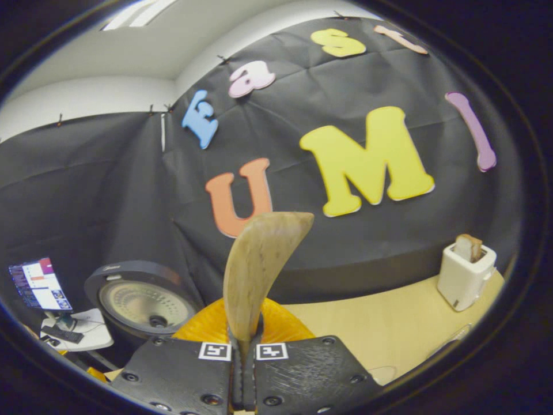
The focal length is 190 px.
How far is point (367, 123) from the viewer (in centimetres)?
49.7

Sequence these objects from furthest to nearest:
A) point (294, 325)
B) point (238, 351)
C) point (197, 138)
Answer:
point (197, 138) → point (294, 325) → point (238, 351)

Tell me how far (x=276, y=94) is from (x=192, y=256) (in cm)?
98.7

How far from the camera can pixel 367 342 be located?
1.049 feet

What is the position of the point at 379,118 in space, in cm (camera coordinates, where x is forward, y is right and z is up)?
(47.2, 34.0, 32.1)

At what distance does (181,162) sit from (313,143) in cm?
73.9

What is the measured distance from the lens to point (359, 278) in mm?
565

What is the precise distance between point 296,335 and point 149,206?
1.057m

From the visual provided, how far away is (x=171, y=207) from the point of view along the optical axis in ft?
3.153

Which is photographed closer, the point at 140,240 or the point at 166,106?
the point at 140,240

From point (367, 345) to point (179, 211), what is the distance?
1.064 meters

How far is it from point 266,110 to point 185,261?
0.961 meters

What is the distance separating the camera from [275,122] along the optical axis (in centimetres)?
65.9

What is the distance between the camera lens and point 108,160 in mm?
727

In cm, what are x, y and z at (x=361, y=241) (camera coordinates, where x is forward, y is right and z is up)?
(55.6, 27.6, -11.4)

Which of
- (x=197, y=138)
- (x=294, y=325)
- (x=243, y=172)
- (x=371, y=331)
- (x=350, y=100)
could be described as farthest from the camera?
(x=197, y=138)

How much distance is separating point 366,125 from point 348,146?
10.5cm

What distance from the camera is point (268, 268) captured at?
3.36 inches

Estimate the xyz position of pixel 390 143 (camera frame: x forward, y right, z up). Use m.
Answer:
(0.473, 0.358, 0.227)

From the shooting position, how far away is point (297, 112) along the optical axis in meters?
0.605

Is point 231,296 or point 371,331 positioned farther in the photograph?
point 371,331

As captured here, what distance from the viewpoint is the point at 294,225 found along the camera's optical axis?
9.2 centimetres

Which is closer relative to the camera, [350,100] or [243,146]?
[350,100]
